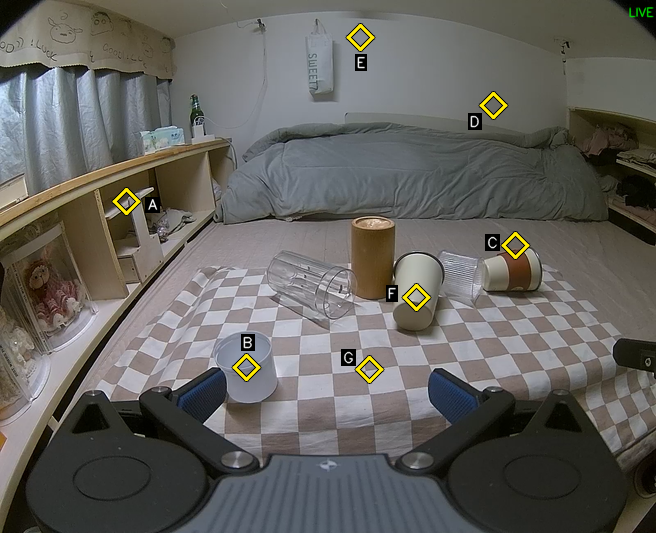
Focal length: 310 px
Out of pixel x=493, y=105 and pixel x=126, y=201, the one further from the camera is pixel x=493, y=105.
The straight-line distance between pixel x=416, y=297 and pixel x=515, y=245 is 70.5 centimetres.
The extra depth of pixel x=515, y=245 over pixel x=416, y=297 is 46.6 centimetres.
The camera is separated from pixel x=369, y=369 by 35.5 centimetres.
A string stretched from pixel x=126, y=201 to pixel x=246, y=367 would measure 55.0 centimetres.
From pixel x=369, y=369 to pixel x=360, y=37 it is 149.3 centimetres.
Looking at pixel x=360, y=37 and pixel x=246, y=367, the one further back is pixel x=360, y=37.
